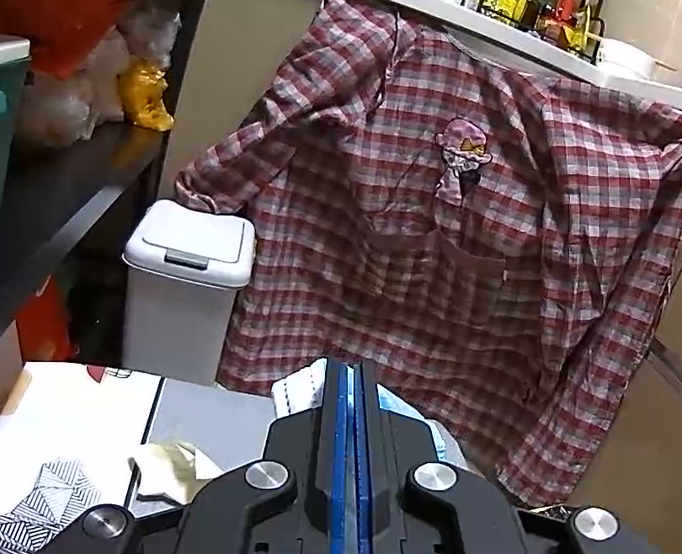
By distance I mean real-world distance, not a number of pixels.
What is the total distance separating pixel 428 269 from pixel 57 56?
0.738 metres

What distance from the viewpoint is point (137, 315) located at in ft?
2.512

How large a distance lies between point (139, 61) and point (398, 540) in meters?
0.887

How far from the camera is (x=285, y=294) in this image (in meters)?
1.017

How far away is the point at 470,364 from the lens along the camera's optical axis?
1021 millimetres

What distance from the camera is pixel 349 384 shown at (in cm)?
11.2

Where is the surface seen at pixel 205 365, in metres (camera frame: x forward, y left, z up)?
(0.829, 0.224, -0.148)

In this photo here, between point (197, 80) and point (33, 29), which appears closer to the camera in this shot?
point (33, 29)

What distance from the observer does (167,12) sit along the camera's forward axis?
29.95 inches

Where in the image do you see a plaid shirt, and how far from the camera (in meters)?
(460, 234), 0.924 meters

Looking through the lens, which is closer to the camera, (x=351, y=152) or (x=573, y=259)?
(x=573, y=259)

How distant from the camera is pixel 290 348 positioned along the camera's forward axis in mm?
1064

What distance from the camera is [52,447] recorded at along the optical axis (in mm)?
388

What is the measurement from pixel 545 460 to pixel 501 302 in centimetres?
29.8

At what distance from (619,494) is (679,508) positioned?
5.24 inches

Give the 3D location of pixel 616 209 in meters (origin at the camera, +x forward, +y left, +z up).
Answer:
(0.717, -0.426, 0.100)

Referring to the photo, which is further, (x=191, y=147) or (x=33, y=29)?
(x=191, y=147)

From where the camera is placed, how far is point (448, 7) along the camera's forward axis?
833mm
